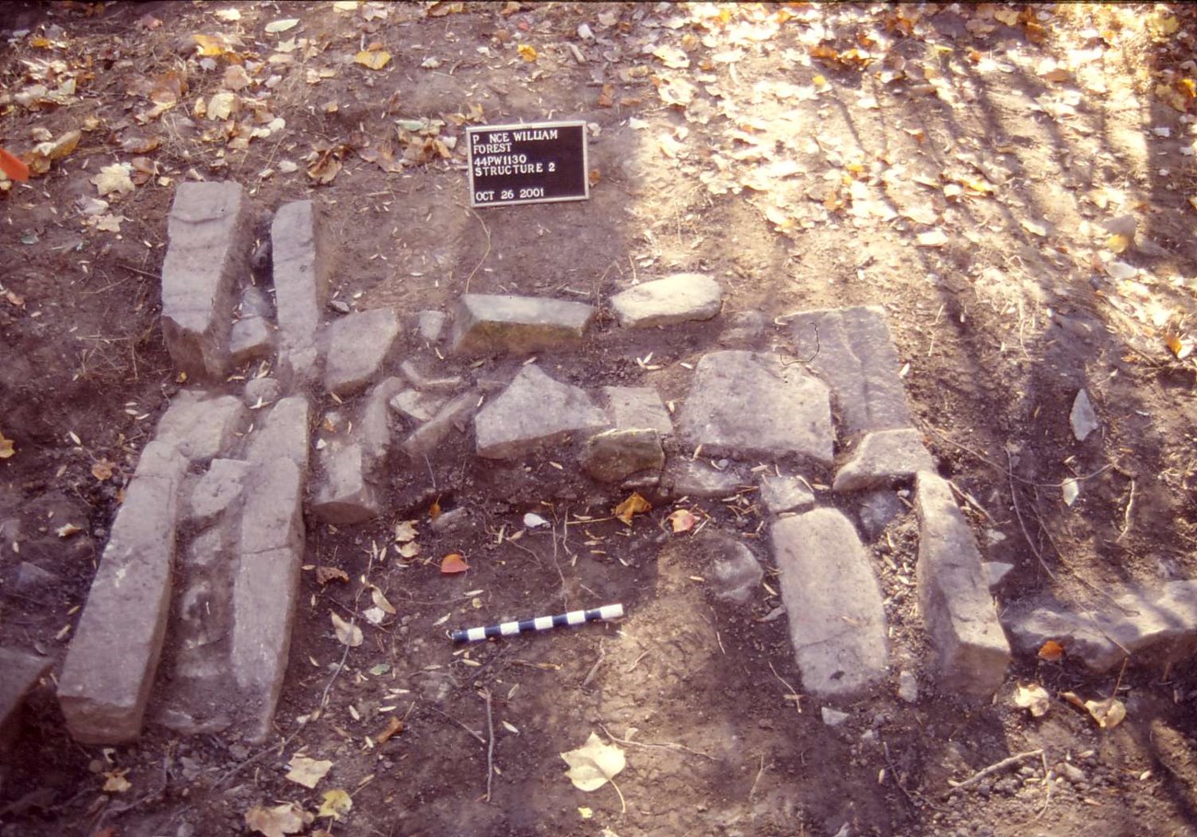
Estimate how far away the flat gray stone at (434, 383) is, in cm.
339.1
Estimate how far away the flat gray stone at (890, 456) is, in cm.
319.3
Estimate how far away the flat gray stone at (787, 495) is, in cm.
313.7
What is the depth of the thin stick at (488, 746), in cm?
265.6
